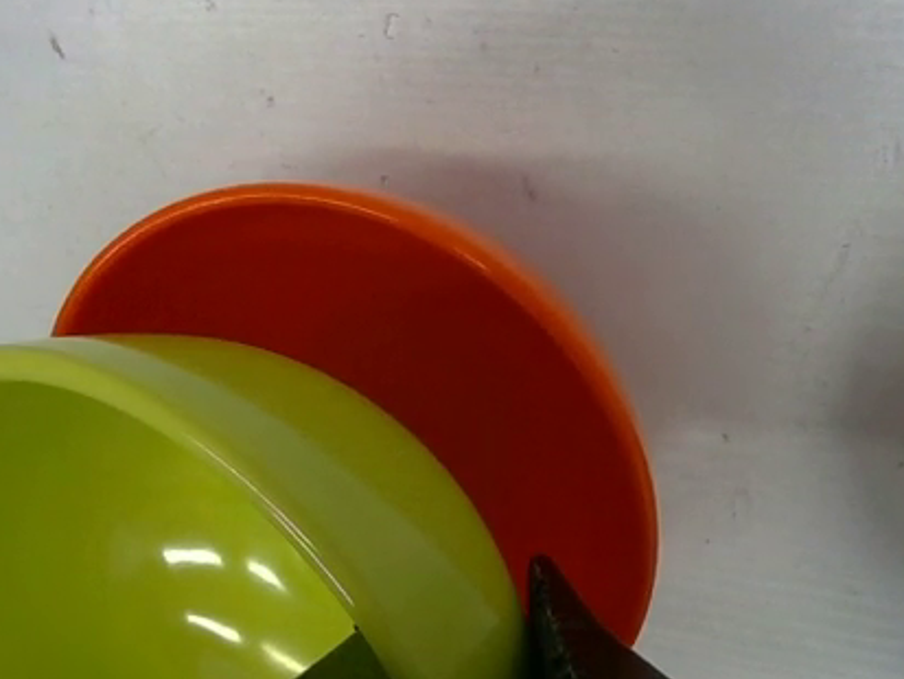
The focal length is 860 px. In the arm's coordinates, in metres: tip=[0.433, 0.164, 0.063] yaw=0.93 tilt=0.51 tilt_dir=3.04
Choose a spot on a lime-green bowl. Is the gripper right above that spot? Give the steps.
Lime-green bowl: at (134, 526)
Where the gripper would land: (513, 503)
Error right in the picture ≈ -0.068 m
Error up in the picture ≈ -0.003 m
Picture right, in the arm's axes = (cos(yaw), sin(yaw)) = (cos(0.93), sin(0.93)) = (0.598, 0.802)
Picture up, in the arm's axes = (-sin(yaw), cos(yaw)) = (-0.802, 0.598)
Move = error right × picture right + error up × picture up = -0.068 × (0.598, 0.802) + (-0.003) × (-0.802, 0.598) = (-0.038, -0.056) m
Goal = tip + move = (0.433, 0.164) + (-0.038, -0.056) = (0.395, 0.108) m
Length of the move = √((-0.038)² + (-0.056)²) = 0.068 m
Lined up (within 0.02 m)? 0.068 ≥ 0.02, so no
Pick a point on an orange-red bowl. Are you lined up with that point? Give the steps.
Orange-red bowl: at (202, 263)
Where the gripper would land: (513, 503)
Error right in the picture ≈ -0.053 m
Error up in the picture ≈ 0.046 m
Picture right, in the arm's axes = (cos(yaw), sin(yaw)) = (cos(0.93), sin(0.93)) = (0.598, 0.802)
Picture up, in the arm's axes = (-sin(yaw), cos(yaw)) = (-0.802, 0.598)
Move = error right × picture right + error up × picture up = -0.053 × (0.598, 0.802) + 0.046 × (-0.802, 0.598) = (-0.069, -0.015) m
Goal = tip + move = (0.433, 0.164) + (-0.069, -0.015) = (0.364, 0.149) m
Length of the move = √((-0.069)² + (-0.015)²) = 0.071 m
Lined up (within 0.02 m)? 0.071 ≥ 0.02, so no
